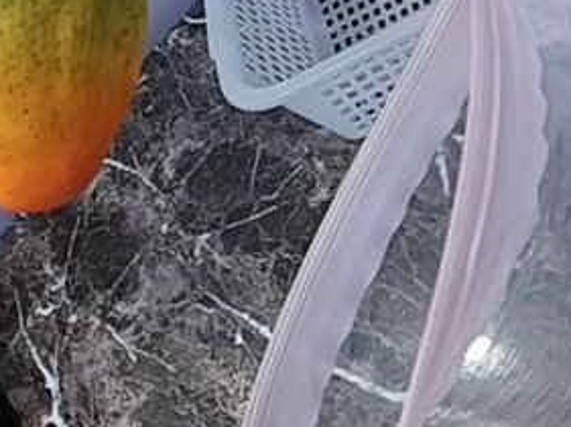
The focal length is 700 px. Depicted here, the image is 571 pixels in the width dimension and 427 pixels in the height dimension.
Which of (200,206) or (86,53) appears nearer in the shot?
(86,53)

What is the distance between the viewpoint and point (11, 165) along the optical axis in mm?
126

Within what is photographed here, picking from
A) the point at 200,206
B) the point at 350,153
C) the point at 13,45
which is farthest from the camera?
the point at 200,206

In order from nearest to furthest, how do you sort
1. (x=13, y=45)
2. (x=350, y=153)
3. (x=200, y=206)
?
(x=13, y=45), (x=350, y=153), (x=200, y=206)

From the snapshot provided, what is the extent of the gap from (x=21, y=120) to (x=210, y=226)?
0.38 metres

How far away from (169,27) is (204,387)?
416mm

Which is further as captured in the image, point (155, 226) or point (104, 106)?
point (155, 226)

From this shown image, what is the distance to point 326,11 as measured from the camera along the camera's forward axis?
1.785 ft

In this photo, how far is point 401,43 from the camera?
0.35m

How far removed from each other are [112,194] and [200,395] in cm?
21.5

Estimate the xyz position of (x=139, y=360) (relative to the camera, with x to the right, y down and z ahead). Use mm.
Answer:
(-103, 103, 473)

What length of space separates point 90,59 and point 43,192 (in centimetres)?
3.0

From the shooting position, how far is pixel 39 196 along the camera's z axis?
13.5 centimetres

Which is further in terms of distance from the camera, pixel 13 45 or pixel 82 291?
pixel 82 291

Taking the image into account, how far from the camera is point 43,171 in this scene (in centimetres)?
13.0

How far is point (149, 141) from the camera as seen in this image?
58.8 cm

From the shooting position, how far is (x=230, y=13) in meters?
0.44

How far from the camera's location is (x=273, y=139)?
0.51m

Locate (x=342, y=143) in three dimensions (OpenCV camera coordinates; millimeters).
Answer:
(39, -48, 471)

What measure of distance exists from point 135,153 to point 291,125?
0.520 ft

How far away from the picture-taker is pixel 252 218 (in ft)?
1.58

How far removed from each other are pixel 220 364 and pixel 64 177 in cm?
31.9

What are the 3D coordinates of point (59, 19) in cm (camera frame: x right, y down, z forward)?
(-4.0, -3.2, 11.3)
